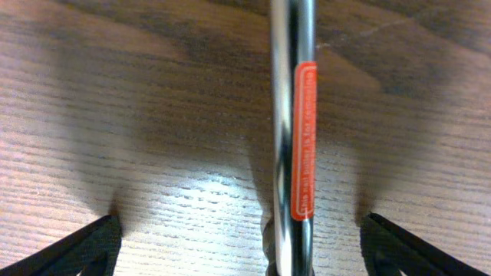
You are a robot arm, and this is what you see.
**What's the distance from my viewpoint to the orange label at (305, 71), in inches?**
2.3 inches

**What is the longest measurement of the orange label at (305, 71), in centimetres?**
3.9 centimetres

